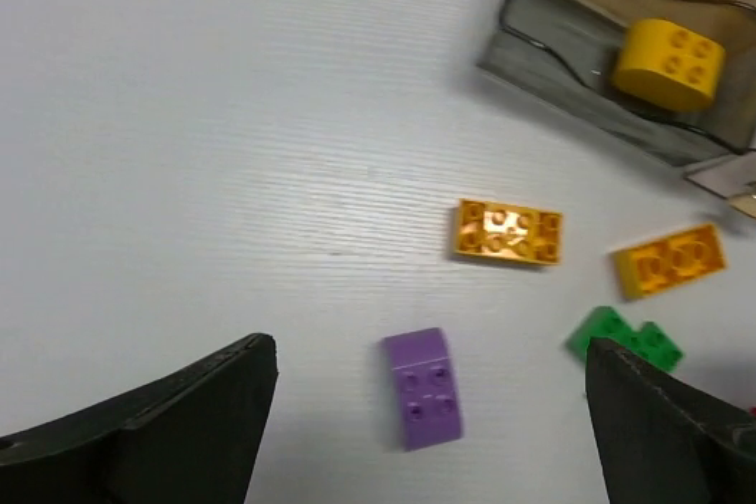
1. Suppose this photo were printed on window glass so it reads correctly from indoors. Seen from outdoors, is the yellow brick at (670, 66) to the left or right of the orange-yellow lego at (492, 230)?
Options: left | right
left
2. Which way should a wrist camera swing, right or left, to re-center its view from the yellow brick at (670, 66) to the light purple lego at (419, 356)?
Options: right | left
left
